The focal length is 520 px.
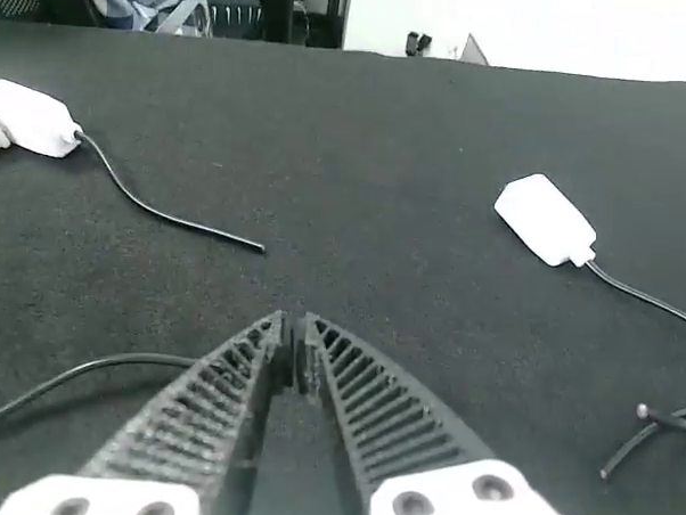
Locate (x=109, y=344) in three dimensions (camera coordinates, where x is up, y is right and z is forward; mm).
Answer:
(-36, -97, 216)

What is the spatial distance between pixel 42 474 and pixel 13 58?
29.8 centimetres

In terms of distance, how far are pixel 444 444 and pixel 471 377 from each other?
138 millimetres

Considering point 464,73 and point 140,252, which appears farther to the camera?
point 464,73

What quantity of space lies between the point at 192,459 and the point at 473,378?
0.157 meters

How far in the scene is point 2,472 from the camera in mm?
180

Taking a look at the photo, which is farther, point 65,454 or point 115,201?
point 115,201

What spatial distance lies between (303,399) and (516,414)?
8.5 cm

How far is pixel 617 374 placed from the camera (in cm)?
22.7

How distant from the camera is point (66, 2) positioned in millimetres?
427

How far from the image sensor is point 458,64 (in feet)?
1.284

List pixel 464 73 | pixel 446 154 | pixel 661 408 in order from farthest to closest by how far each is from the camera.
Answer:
pixel 464 73 > pixel 446 154 > pixel 661 408

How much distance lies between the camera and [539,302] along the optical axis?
0.818 ft

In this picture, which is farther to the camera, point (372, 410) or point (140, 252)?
point (140, 252)

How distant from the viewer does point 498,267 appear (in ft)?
0.858

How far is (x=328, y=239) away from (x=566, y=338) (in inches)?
4.75

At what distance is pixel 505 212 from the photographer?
11.17 inches

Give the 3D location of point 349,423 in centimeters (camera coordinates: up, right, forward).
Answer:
(-3.0, 0.1, 9.5)

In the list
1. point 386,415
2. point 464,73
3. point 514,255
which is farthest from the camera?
point 464,73

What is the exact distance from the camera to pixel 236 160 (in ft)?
0.981

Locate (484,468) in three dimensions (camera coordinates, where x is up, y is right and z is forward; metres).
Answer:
(-0.032, 0.022, 0.080)

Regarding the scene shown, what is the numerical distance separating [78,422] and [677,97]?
433 millimetres

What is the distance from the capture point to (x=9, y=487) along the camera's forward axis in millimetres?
177
